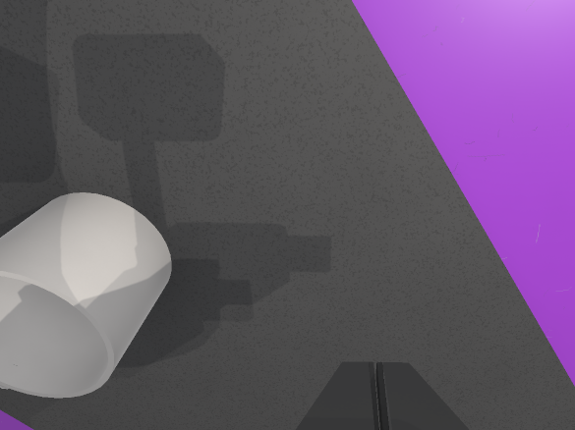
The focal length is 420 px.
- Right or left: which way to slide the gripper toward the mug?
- Left.
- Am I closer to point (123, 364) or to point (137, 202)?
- Point (137, 202).
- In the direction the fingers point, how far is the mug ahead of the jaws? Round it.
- 8 centimeters.
